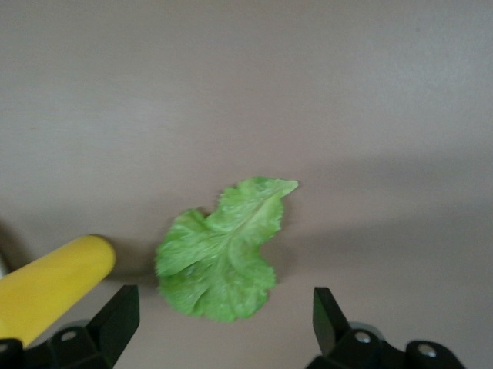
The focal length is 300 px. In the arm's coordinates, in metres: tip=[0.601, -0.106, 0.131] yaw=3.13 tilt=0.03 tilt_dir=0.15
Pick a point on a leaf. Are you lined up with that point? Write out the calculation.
Leaf: pixel (214, 276)
Going straight down, the gripper lands at: (239, 234)
Gap right in the image ≈ -0.026 m
Gap up in the image ≈ -0.045 m
Image right, in the arm's axes = (cos(yaw), sin(yaw)) = (cos(3.13), sin(3.13)) = (-1.000, 0.012)
Image up, in the arm's axes = (-sin(yaw), cos(yaw)) = (-0.012, -1.000)
Move = gap right × image right + gap up × image up = -0.026 × (-1.000, 0.012) + (-0.045) × (-0.012, -1.000) = (0.027, 0.045) m
Target = tip + move = (0.601, -0.106) + (0.027, 0.045) = (0.628, -0.061) m
Length of the move = √(0.027² + 0.045²) = 0.052 m
Lined up (within 0.02 m)? 0.052 ≥ 0.02, so no
